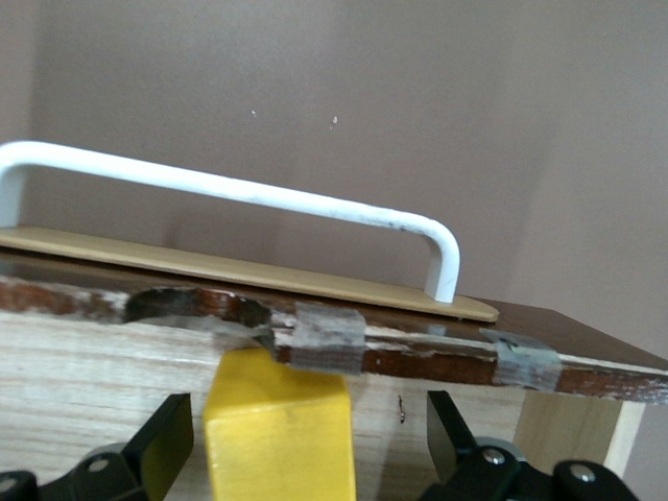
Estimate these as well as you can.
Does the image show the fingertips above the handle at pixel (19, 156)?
no
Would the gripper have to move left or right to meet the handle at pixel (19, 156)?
left
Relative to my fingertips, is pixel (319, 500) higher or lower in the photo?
lower
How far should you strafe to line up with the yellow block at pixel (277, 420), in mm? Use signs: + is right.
-9
